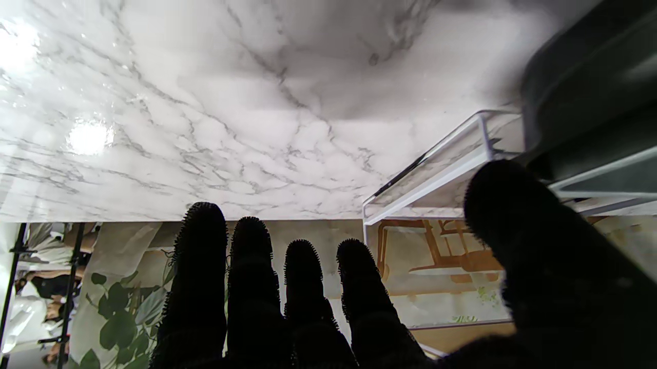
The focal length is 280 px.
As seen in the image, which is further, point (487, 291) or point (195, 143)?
point (487, 291)

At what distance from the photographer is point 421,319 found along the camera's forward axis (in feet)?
2.272

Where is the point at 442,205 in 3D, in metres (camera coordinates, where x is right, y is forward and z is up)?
(0.196, 0.458, -0.029)

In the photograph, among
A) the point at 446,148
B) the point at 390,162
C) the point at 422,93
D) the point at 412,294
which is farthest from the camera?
the point at 412,294

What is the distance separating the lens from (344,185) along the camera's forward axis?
351 mm

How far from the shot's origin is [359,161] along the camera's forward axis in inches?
11.01

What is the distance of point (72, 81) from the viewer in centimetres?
15.5

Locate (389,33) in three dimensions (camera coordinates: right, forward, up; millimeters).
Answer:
(32, 132, 73)

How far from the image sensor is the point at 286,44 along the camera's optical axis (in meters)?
0.137

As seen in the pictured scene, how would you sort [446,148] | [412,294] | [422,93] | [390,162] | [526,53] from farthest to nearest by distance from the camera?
[412,294]
[390,162]
[446,148]
[422,93]
[526,53]

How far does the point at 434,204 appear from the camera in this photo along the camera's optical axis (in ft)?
1.497

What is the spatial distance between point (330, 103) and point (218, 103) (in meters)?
0.072

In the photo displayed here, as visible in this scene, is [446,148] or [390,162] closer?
[446,148]

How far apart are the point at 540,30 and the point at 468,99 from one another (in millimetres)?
55

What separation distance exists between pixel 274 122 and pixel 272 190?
16.6cm

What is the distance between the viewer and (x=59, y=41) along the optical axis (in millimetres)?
130

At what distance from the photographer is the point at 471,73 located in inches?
6.29

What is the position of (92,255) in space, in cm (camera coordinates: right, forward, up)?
(-55.4, 67.2, -16.5)

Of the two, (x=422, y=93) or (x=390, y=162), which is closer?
(x=422, y=93)

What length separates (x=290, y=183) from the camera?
0.336 meters

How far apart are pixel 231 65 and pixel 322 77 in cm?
5.0

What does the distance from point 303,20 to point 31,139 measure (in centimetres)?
23.7

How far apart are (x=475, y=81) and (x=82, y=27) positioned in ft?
0.667
